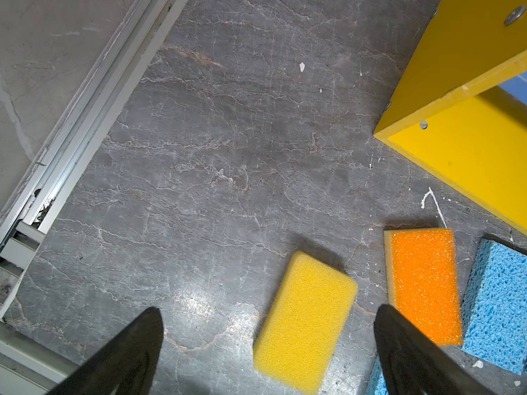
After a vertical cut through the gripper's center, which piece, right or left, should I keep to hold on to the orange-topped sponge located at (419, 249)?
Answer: Right.
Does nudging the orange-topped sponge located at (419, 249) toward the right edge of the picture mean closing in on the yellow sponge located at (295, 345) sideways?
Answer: No.
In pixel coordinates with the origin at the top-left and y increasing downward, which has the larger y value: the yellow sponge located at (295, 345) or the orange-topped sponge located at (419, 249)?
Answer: The yellow sponge.
